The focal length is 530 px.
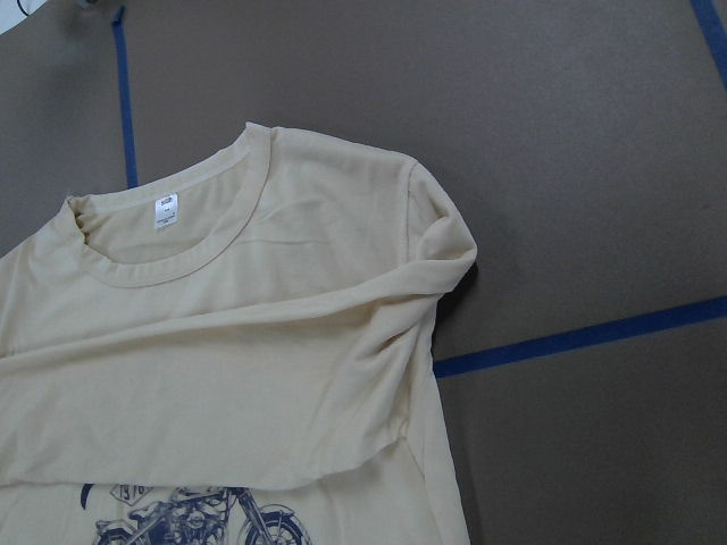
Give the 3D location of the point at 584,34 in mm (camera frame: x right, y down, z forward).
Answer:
(130, -140, 311)

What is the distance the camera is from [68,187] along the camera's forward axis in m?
0.439

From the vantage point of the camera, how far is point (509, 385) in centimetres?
29.2

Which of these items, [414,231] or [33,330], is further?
[33,330]

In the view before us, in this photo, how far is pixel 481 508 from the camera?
0.286 meters

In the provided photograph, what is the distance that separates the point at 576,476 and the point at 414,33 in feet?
0.943

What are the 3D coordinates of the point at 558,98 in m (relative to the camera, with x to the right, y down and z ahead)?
(0.114, -0.102, 0.310)

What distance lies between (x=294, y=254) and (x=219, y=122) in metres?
0.126

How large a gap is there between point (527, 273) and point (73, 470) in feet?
1.127

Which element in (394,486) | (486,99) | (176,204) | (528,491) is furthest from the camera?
(176,204)

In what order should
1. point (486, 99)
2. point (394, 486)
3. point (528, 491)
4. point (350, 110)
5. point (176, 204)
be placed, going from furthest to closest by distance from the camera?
1. point (176, 204)
2. point (350, 110)
3. point (486, 99)
4. point (394, 486)
5. point (528, 491)

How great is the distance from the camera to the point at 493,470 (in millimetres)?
287

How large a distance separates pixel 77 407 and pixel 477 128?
1.128ft

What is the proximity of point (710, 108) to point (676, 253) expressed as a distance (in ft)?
0.268

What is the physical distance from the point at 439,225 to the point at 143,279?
22.9 cm

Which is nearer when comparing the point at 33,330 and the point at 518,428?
the point at 518,428

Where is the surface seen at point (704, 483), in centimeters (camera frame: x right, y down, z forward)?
(16.4, 10.3, 25.2)

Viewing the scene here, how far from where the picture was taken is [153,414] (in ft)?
1.188

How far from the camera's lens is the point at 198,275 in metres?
0.375

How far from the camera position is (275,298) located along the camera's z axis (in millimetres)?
352

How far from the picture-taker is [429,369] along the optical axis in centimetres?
29.7

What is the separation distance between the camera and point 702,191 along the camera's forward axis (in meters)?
0.275

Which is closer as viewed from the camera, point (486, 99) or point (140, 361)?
point (486, 99)
